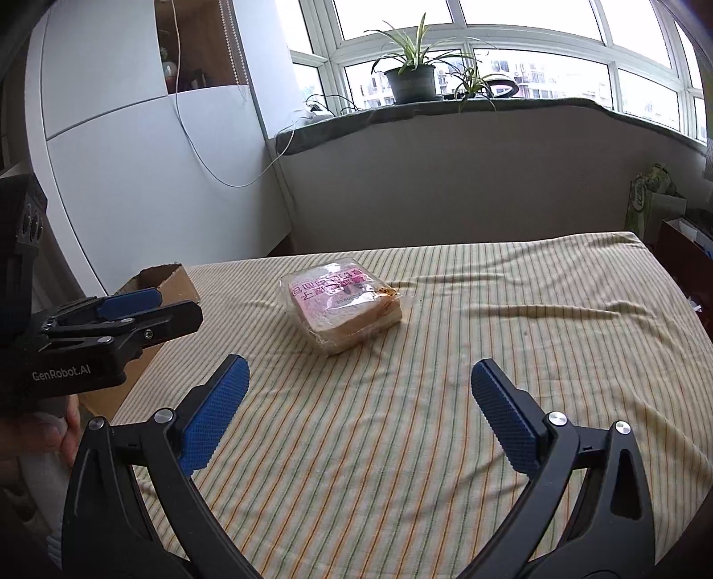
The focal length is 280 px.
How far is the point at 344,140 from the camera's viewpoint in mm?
667

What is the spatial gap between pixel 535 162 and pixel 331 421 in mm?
713

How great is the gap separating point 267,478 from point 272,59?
1076 mm

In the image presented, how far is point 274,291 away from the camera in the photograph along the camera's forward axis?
13.26 inches

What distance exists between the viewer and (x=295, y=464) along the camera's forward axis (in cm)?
15.0

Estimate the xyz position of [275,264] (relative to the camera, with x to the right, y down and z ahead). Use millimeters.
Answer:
(-122, -25, 394)

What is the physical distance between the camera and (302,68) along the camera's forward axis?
990 millimetres

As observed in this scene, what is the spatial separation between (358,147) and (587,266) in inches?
24.02

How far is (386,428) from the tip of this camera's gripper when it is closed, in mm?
72

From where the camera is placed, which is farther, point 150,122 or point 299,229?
point 299,229

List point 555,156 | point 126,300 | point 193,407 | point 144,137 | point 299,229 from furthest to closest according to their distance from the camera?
point 299,229 → point 555,156 → point 144,137 → point 126,300 → point 193,407

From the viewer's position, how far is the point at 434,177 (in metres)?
0.652

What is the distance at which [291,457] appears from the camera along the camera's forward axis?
0.155 m

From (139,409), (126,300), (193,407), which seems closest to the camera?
(193,407)

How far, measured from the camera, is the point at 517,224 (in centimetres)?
64.5

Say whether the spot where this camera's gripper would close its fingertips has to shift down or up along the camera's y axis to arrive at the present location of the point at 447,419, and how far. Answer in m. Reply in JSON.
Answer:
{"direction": "down", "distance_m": 0.054}

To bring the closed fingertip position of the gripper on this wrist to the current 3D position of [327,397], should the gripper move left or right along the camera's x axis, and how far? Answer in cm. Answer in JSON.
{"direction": "left", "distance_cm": 2.4}

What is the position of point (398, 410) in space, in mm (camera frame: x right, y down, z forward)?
(28, 89, 173)

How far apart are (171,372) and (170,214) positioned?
37.0 centimetres

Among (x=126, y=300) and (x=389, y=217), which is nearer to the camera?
(x=126, y=300)

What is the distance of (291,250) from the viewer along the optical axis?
92.8cm

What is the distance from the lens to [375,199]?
0.739 m

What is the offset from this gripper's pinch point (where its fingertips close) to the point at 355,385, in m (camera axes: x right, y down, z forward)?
(-0.003, 0.043, 0.070)

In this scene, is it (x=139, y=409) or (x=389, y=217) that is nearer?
(x=139, y=409)

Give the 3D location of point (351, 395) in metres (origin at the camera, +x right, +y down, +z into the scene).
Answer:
(-0.004, 0.085, 0.193)

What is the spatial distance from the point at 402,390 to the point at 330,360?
0.069m

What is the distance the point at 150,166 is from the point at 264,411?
1.696 feet
